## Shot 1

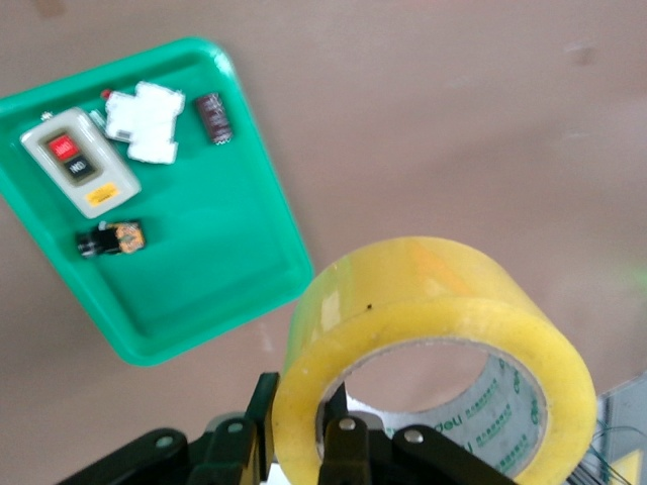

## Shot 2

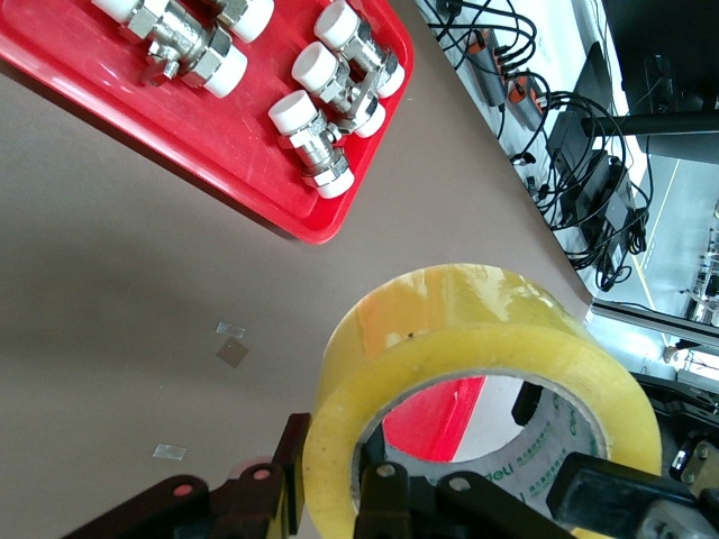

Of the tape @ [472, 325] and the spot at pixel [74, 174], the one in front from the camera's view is the tape @ [472, 325].
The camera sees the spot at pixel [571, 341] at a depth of 11.6 centimetres.
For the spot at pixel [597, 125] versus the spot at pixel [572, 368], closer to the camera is the spot at pixel [572, 368].
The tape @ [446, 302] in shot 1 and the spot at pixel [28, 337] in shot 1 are 53.7 centimetres apart.
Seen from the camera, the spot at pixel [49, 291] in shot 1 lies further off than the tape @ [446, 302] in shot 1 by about 34.4 centimetres.
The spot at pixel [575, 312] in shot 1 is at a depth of 76.9 centimetres.
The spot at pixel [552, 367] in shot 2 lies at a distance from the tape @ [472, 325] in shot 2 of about 2.6 centimetres.
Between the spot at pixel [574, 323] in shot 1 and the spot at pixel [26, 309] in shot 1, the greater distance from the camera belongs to the spot at pixel [574, 323] in shot 1.
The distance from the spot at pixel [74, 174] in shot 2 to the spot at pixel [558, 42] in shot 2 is 81.7 centimetres.
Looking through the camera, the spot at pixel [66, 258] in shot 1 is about 42.5 centimetres away.
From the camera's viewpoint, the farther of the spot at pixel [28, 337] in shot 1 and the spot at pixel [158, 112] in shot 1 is the spot at pixel [28, 337] in shot 1.
